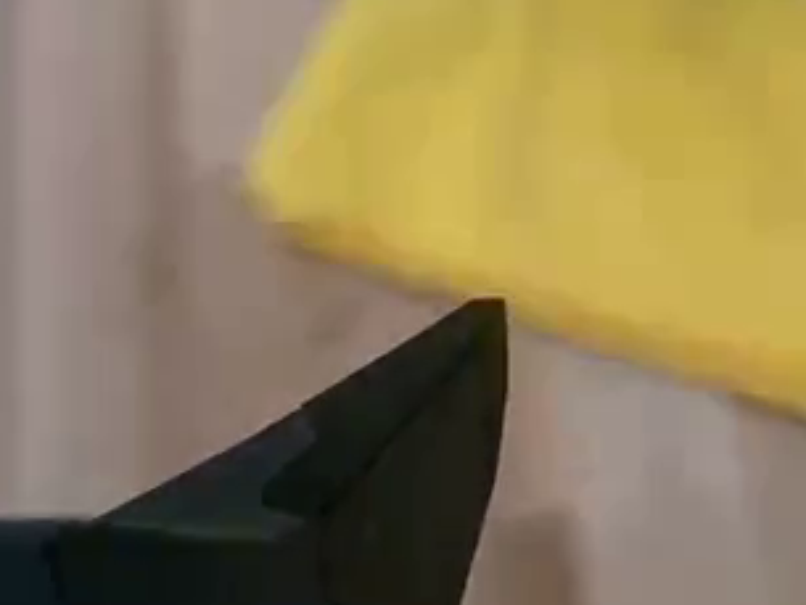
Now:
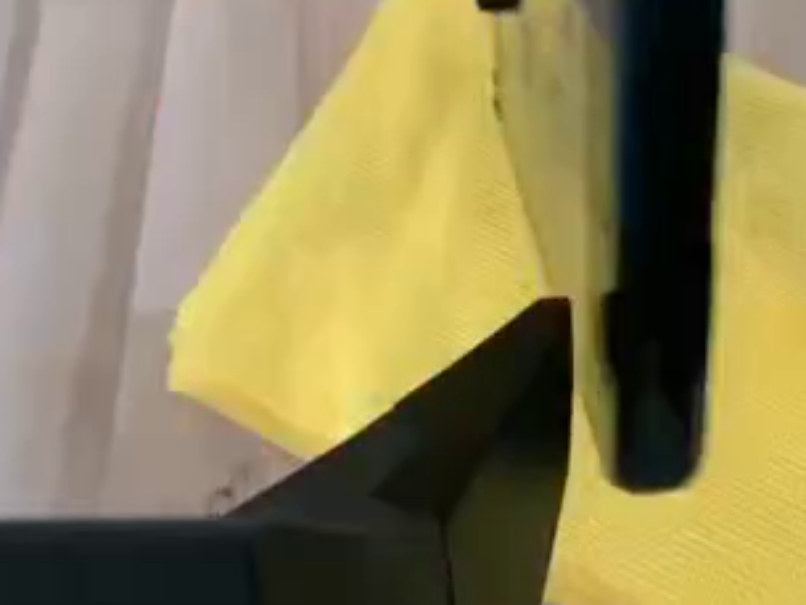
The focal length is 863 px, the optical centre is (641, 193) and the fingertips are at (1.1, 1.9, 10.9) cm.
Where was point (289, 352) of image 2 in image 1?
[390, 175]
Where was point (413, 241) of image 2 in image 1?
[495, 71]
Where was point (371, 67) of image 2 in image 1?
out of view
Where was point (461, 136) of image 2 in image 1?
out of view
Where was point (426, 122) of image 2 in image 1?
out of view
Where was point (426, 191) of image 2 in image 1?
[498, 26]
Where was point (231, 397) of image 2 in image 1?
[337, 226]
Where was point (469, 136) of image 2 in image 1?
out of view
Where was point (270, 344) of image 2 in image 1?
[369, 167]
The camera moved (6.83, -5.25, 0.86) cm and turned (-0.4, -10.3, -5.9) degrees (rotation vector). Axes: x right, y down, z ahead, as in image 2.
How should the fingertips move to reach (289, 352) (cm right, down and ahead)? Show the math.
Same point in image 1: (390, 175)
Lens distortion: small
Corrected for the turn = (390, 175) rotated by (0.4, 10.3, 5.9) degrees = (555, 153)
Parallax in x = 555 - 289 = 266 px
Pixels from centre = 555 - 641 = -86 px
Depth = (focal length * move right - pixels from centre * move ahead) / parallax = (863 * 6.83 - (-86) * 0.86) / 266 = (5894.29 - (-73.96)) / 266 = 5968.25 / 266 = 22.4 cm
Right of the camera = (x - centre x) * depth / focal length = (289 - 641) * 22.4 / 863 = -9.1 cm
Down from the camera = (y - centre y) * depth / focal length = (352 - 193) * 22.4 / 863 = 4.1 cm
From the fingertips = (right, down, depth) - fingertips = (-9.1, 4.1, 22.4) - (1.1, 1.9, 10.9) = (-10.2, 2.2, 11.5) cm
Between the fingers? no
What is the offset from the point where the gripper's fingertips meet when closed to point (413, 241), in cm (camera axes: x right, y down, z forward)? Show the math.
Same point in image 1: (495, 71)
Lens distortion: small
Corrected for the turn = (495, 71) rotated by (0.4, 10.3, 5.9) degrees = (665, 60)
Parallax in x = 665 - 413 = 252 px
Pixels from centre = 665 - 641 = 24 px
Depth = (focal length * move right - pixels from centre * move ahead) / parallax = (863 * 6.83 - 24 * 0.86) / 252 = (5894.29 - 20.64) / 252 = 5873.65 / 252 = 23.3 cm
Right of the camera = (x - centre x) * depth / focal length = (413 - 641) * 23.3 / 863 = -6.2 cm
Down from the camera = (y - centre y) * depth / focal length = (241 - 193) * 23.3 / 863 = 1.3 cm
From the fingertips = (right, down, depth) - fingertips = (-6.2, 1.3, 23.3) - (1.1, 1.9, 10.9) = (-7.3, -0.6, 12.4) cm
Between the fingers? no
